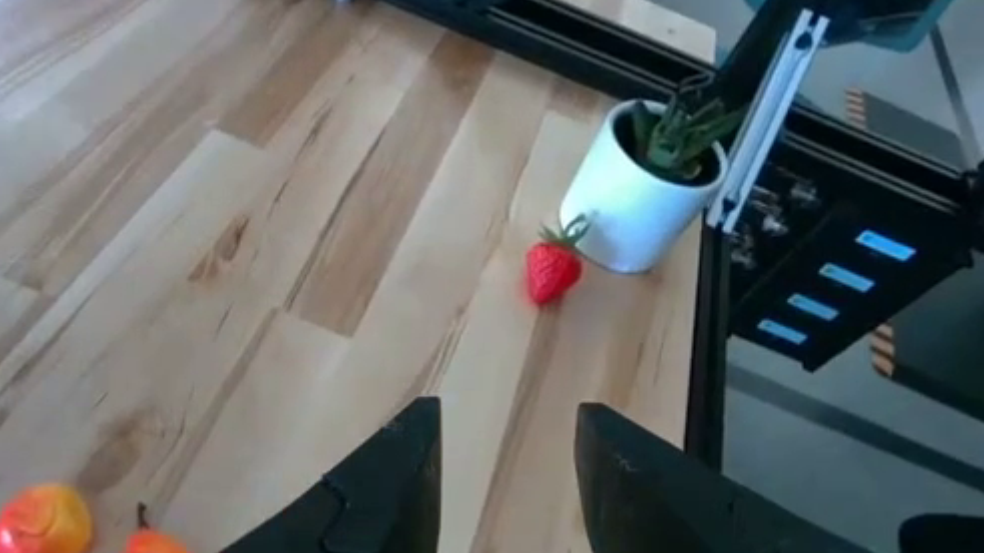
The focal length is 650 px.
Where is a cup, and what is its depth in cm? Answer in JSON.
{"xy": [634, 197], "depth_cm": 36.1}
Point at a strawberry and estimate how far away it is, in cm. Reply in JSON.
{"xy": [550, 271], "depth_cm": 36.3}
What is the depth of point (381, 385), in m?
0.320
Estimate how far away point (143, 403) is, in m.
0.285
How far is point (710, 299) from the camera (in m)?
0.413
